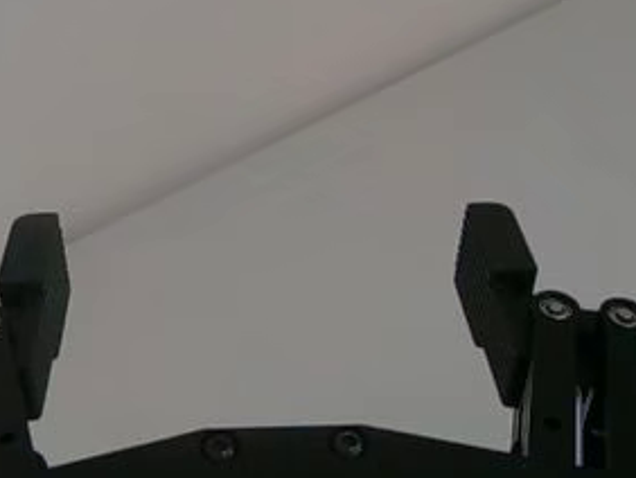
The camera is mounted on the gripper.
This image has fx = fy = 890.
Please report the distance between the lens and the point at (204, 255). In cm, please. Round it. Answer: Roughly 44 cm.
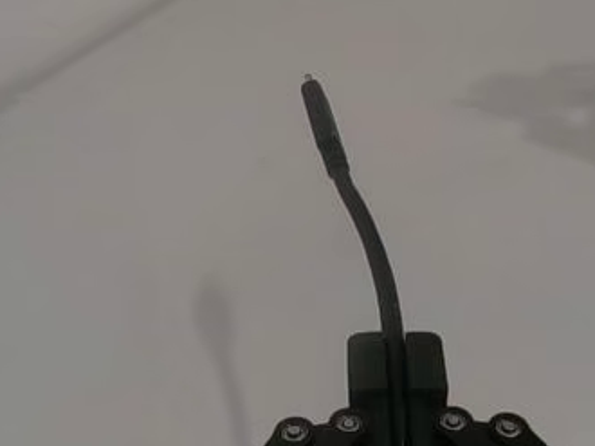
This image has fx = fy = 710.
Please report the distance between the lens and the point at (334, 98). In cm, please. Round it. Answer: Roughly 35 cm.
